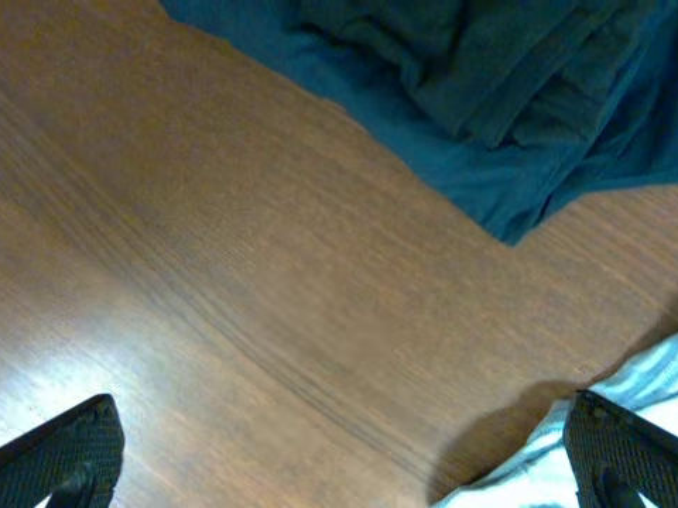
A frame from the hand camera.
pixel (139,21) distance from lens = 30 centimeters.
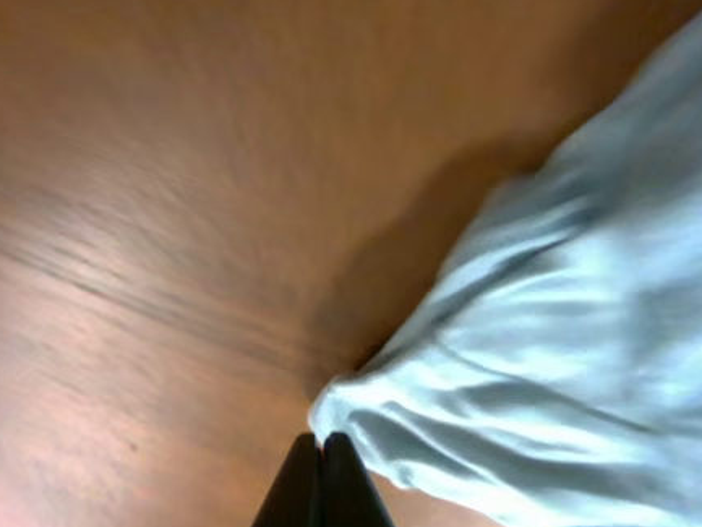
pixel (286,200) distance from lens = 16 centimeters.
